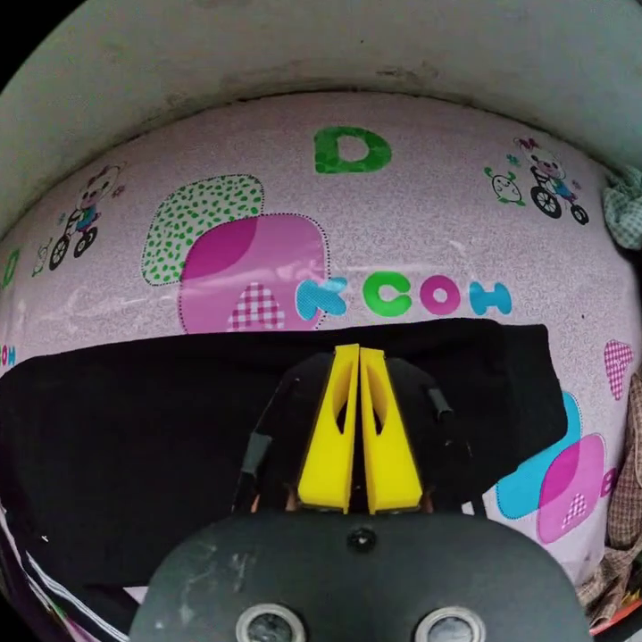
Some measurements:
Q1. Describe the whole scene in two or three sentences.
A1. A wide-angle view looks down on a pale pink, shiny surface decorated with colourful letters, rounded patches and cartoon animals on bikes. A black garment is spread across it beneath a gripper with two yellow jaws. A plain greyish wall is behind, and some checked fabric is bunched at the right edge.

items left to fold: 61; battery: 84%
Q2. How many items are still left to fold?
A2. There are 61 items left to fold.

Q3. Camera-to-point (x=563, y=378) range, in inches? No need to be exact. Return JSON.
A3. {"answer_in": 7}

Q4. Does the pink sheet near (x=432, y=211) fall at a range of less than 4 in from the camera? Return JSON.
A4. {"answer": false}

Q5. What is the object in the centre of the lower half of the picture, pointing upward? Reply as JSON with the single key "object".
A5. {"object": "yellow gripper jaws"}

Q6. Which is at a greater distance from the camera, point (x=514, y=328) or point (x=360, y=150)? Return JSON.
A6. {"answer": "point (x=360, y=150)"}

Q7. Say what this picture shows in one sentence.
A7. A gripper with yellow jaws is held over a black piece of clothing lying on a pink surface printed with letters and cartoon animals.

